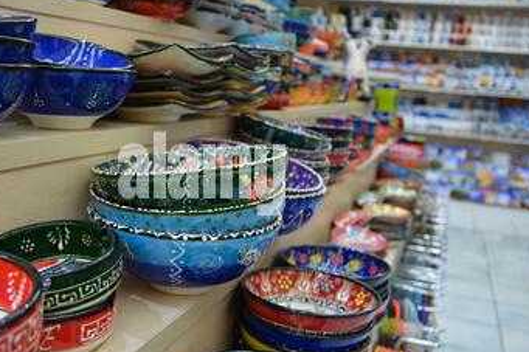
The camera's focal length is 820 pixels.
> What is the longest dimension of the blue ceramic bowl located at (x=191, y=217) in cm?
13.6
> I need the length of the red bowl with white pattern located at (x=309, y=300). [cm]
13.8
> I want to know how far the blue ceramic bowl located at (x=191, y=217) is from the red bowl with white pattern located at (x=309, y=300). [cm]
27.2
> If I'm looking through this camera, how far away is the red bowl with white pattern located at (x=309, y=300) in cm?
83.3
